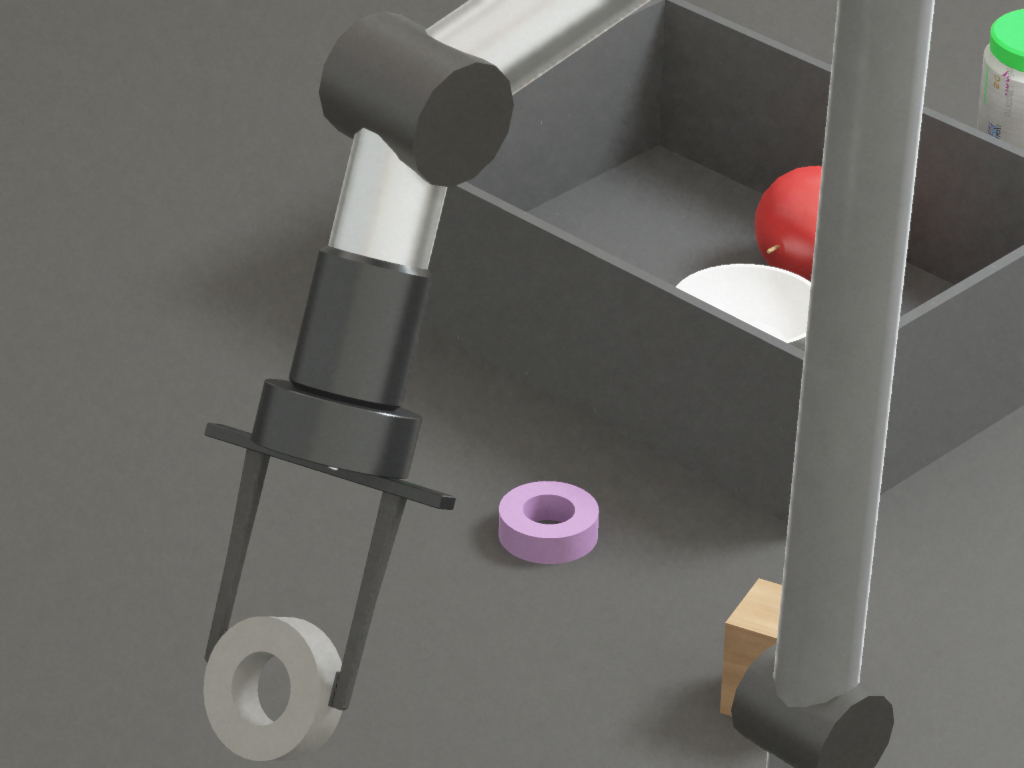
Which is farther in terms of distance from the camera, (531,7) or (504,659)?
(504,659)

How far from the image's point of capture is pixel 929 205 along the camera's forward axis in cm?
248.7

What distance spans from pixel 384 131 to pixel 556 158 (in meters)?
1.016

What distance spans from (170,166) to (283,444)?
1083 mm

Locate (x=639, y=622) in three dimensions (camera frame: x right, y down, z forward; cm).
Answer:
(7.5, 14.1, 217.5)

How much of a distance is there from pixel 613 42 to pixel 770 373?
42.4 centimetres

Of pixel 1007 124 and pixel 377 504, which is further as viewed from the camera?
pixel 1007 124

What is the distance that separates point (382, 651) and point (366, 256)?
617mm

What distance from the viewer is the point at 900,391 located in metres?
2.260

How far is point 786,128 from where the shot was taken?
8.385 ft

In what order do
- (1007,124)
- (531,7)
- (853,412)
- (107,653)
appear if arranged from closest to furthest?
(531,7), (853,412), (107,653), (1007,124)

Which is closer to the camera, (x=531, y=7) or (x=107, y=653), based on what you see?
(x=531, y=7)

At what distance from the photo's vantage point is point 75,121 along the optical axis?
2.676m

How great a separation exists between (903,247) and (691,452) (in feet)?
1.865

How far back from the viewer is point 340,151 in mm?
2645

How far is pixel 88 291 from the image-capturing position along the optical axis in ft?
8.130

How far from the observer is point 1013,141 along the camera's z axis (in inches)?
98.69

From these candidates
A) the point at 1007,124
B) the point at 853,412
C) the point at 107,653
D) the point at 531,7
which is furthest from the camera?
the point at 1007,124

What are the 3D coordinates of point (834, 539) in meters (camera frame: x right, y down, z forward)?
(0.159, 0.077, 1.825)

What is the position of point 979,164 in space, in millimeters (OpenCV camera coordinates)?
(309, -145, 2440)

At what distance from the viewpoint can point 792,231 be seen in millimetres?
2447

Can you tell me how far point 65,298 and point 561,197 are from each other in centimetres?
36.2

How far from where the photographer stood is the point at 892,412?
226.2 cm
